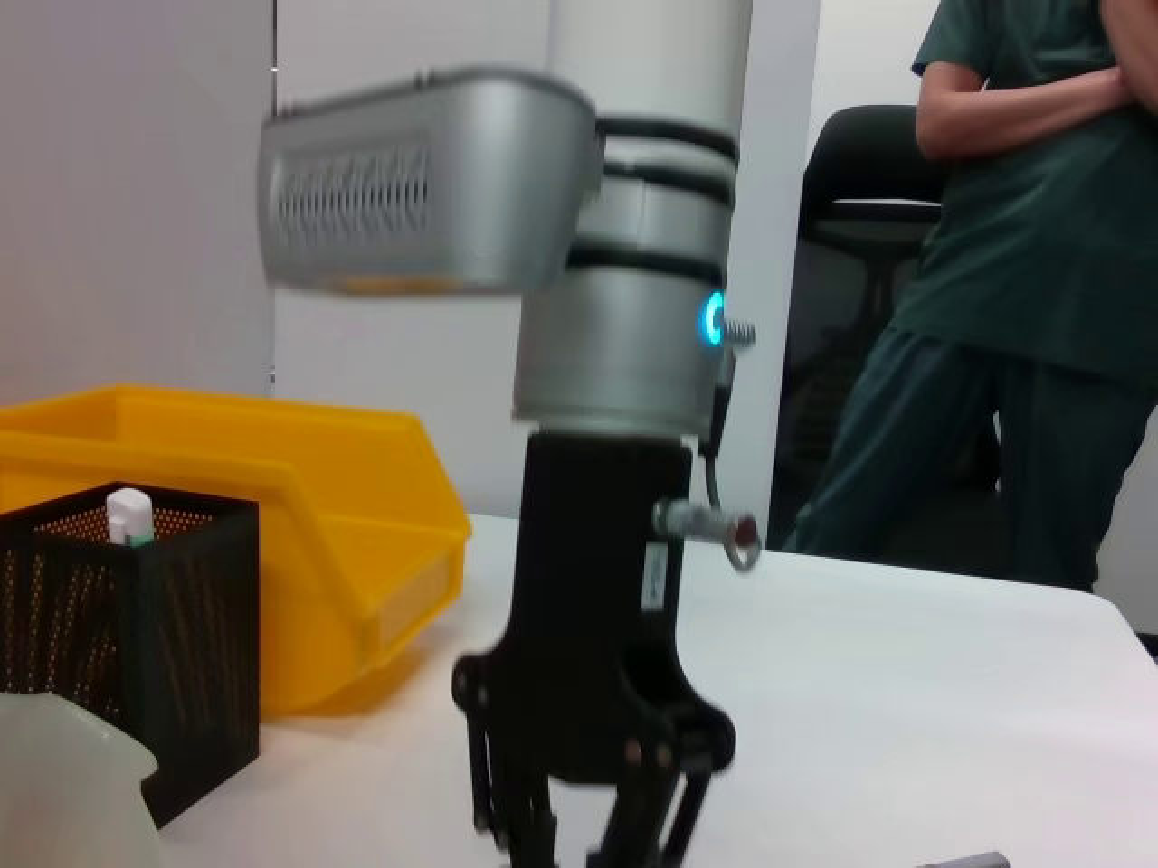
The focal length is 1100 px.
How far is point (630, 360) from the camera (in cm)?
28.8
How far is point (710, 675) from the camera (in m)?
0.571
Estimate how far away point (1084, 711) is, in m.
0.553
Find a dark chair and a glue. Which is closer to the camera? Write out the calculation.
Dark chair: pixel (851, 290), depth ≈ 231.9 cm
Glue: pixel (129, 516), depth ≈ 37.9 cm
Comparison: 37.9 < 231.9
Answer: glue
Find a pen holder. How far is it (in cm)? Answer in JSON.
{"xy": [127, 651], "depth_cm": 38.6}
